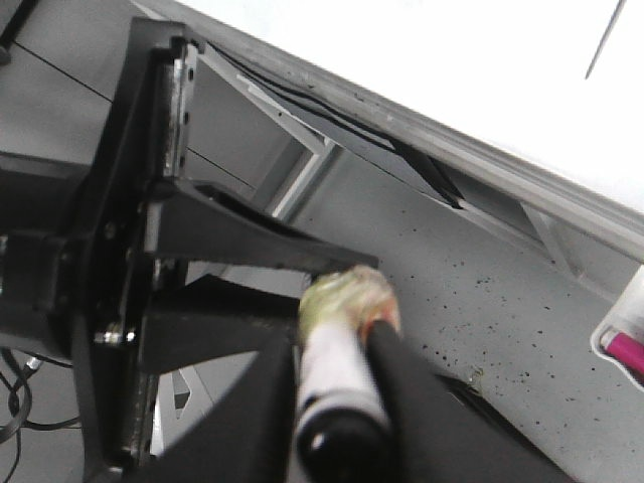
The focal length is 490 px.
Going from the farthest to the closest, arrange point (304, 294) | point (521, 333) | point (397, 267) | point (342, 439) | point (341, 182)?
point (341, 182) > point (397, 267) > point (521, 333) > point (304, 294) > point (342, 439)

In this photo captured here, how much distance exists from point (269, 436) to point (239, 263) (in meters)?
0.089

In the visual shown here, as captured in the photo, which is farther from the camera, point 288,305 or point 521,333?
point 521,333

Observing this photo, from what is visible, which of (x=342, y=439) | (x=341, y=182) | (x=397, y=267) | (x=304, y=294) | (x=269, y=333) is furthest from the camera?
(x=341, y=182)

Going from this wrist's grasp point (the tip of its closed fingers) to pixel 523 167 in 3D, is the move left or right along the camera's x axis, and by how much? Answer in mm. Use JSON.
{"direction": "right", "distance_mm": 90}

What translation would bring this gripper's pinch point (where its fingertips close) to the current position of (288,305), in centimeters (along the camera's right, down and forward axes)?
(-1.4, -0.6, 5.6)

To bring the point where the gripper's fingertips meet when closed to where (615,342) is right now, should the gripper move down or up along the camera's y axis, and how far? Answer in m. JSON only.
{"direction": "down", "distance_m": 0.041}

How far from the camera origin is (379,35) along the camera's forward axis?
265 mm

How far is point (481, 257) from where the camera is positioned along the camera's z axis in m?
1.101

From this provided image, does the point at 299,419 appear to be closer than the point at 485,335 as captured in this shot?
Yes

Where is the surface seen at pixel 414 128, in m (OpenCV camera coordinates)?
(0.048, -0.056, 0.270)

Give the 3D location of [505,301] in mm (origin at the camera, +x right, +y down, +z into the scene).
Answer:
(378, 148, 1043)

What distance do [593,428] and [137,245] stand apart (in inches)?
38.23

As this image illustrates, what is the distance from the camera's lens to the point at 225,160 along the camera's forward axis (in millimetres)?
1260

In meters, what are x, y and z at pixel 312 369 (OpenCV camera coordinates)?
(-0.003, 0.026, 0.091)

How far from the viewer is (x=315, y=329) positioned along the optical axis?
0.359 ft

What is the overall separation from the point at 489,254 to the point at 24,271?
1049 mm

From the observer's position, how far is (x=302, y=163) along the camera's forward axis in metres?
1.402

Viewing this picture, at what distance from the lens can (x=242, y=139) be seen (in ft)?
4.098

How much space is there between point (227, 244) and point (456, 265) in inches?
40.47

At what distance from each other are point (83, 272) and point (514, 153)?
18.5 centimetres

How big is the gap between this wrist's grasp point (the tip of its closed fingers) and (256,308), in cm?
5.9

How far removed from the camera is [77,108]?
95.7 cm

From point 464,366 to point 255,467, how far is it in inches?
41.52

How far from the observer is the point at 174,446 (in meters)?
0.072

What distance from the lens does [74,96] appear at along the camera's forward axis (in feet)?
3.085
